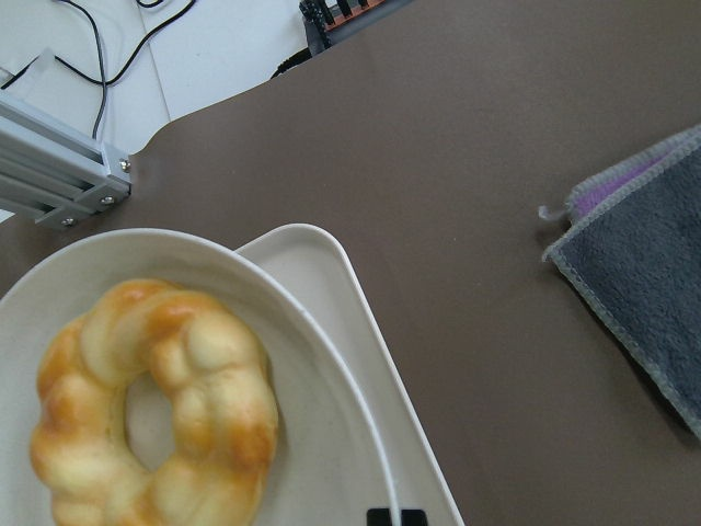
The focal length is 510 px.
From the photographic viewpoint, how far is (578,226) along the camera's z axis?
0.24 m

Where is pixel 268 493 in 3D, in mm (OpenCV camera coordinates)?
(-32, 89, 194)

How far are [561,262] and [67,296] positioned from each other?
0.22m

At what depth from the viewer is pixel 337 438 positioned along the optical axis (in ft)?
0.59

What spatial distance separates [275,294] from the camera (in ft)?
0.59

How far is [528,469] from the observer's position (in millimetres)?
241

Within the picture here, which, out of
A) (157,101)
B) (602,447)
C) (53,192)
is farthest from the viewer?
(157,101)

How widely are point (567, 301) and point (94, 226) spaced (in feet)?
1.00

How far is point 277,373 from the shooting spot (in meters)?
0.19

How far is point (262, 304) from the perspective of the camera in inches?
7.38

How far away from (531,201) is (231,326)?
0.554 feet

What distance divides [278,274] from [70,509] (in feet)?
0.52

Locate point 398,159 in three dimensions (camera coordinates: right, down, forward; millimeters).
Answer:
(27, -59, 293)

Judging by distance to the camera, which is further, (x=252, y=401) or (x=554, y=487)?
(x=554, y=487)

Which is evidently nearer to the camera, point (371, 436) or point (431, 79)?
point (371, 436)

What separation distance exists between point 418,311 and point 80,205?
0.23 meters

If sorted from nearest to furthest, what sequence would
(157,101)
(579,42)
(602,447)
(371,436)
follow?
(371,436) → (602,447) → (579,42) → (157,101)

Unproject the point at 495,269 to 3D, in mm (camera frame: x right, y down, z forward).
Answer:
(75, 4, 264)

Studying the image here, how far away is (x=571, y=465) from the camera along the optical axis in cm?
23.6

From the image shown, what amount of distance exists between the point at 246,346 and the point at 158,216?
18.7cm

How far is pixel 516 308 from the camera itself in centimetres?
25.7

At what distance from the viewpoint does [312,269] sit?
29.4 cm

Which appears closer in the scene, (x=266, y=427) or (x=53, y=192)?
(x=266, y=427)
